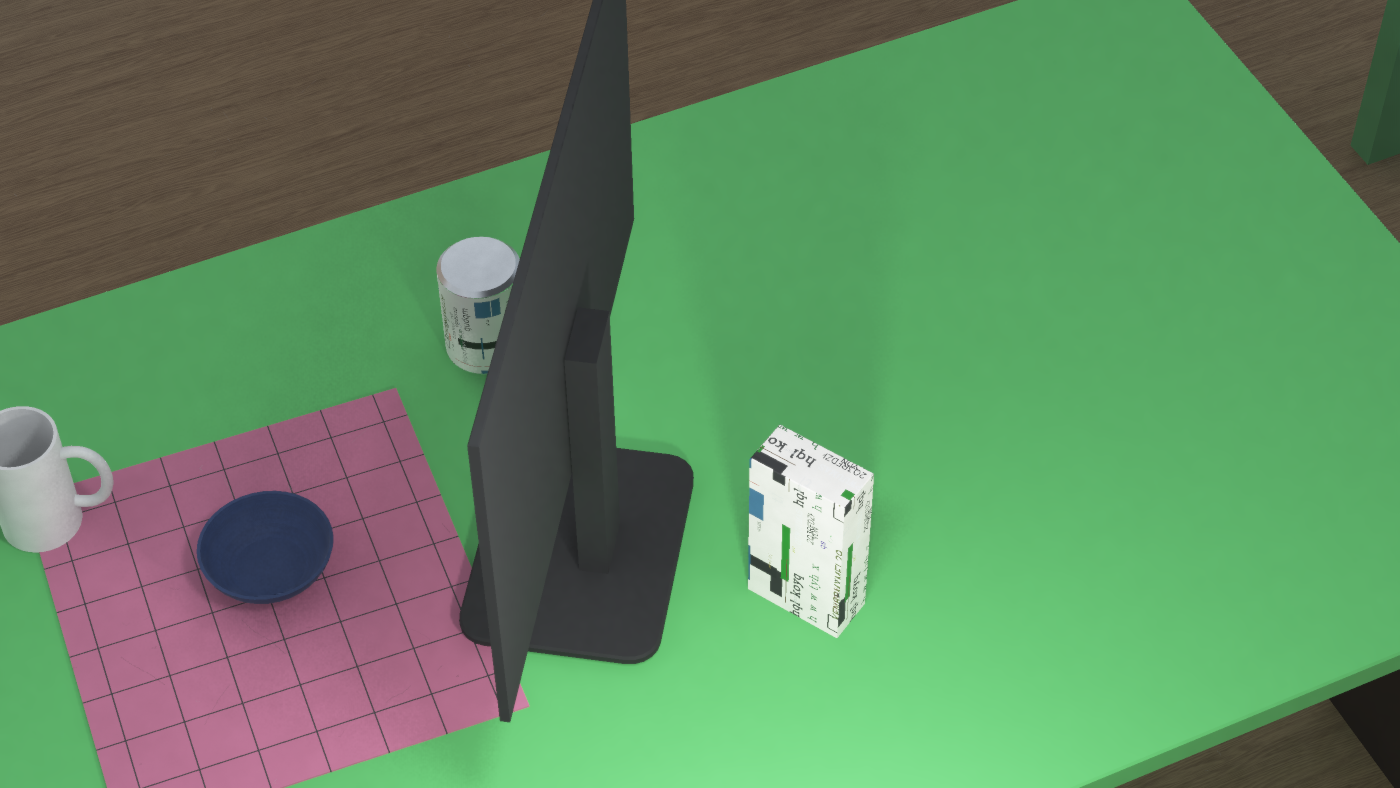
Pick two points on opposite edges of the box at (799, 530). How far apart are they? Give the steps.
Physical size ~ 10.0 cm
Edges: (749, 527), (869, 535)
Apparent size = sqrt((869 - 749)**2 + (535 - 527)**2) = 120 px
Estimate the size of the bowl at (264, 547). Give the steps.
Physical size ~ 11.3 cm
Edges: (197, 547), (332, 547)
Apparent size = 332 - 197 = 135 px
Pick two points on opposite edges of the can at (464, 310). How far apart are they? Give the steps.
Physical size ~ 11.7 cm
Edges: (451, 358), (485, 237)
Apparent size = sqrt((485 - 451)**2 + (358 - 237)**2) = 126 px
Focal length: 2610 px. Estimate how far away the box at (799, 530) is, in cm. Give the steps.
Distance from the camera = focal length * physical size / apparent size = 2610 * 10.0 / 120 = 217.5 cm
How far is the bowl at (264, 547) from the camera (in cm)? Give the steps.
Distance from the camera = focal length * physical size / apparent size = 2610 * 11.3 / 135 = 218.5 cm
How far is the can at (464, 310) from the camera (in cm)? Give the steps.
Distance from the camera = focal length * physical size / apparent size = 2610 * 11.7 / 126 = 242.4 cm
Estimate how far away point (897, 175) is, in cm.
251.7
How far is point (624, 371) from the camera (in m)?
2.358
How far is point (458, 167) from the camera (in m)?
3.749
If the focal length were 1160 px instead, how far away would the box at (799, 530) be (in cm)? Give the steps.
Distance from the camera = focal length * physical size / apparent size = 1160 * 10.0 / 120 = 96.7 cm
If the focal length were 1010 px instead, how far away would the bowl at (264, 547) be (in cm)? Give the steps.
Distance from the camera = focal length * physical size / apparent size = 1010 * 11.3 / 135 = 84.5 cm
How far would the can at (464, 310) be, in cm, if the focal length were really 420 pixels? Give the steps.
Distance from the camera = focal length * physical size / apparent size = 420 * 11.7 / 126 = 39.0 cm
